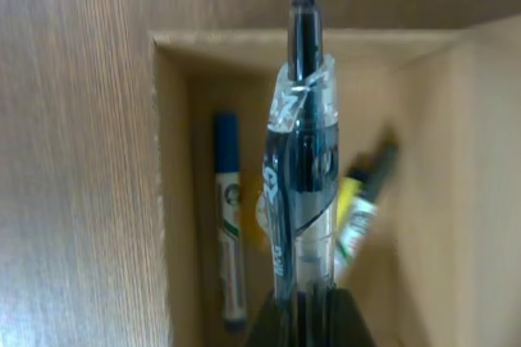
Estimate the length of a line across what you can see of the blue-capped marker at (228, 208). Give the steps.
Actual size ≈ 13.9 cm
Edge pixels: (224, 113), (235, 331)
Size in the image = sqrt((235 - 224)^2 + (331 - 113)^2) = 218 px
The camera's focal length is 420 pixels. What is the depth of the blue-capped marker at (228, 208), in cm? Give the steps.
Depth = focal length * actual size / size in the image = 420 * 13.9 / 218 = 26.8 cm
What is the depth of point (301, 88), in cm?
7.1
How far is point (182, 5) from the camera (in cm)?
26.0
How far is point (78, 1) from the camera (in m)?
0.25
